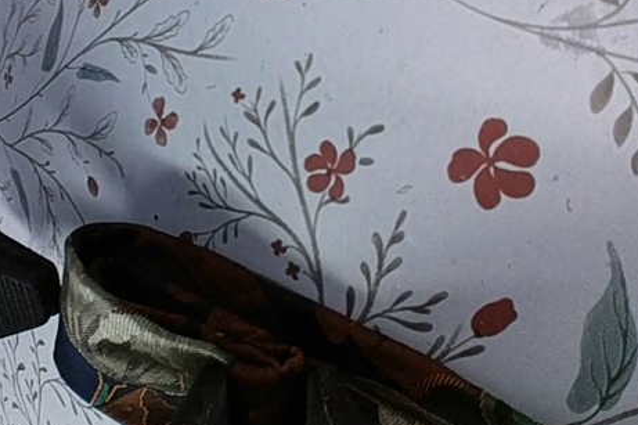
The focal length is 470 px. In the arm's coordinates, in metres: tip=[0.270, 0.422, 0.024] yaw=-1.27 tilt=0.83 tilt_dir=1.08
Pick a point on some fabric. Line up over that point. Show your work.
Fabric: at (224, 309)
Where the gripper would land: (301, 368)
Gap right in the image: about -0.014 m
Gap up in the image: about 0.015 m
Image right, in the arm's axes = (cos(yaw), sin(yaw)) = (cos(-1.27), sin(-1.27)) = (0.296, -0.955)
Image up, in the arm's axes = (-sin(yaw), cos(yaw)) = (0.955, 0.296)
Move = gap right * image right + gap up * image up = -0.014 * (0.296, -0.955) + 0.015 * (0.955, 0.296) = (0.010, 0.018) m
Target = tip + move = (0.270, 0.422) + (0.010, 0.018) = (0.280, 0.440) m
Distance to move = sqrt(0.010^2 + 0.018^2) = 0.021 m
Lined up already (within 0.02 m)? 0.021 >= 0.02, so no
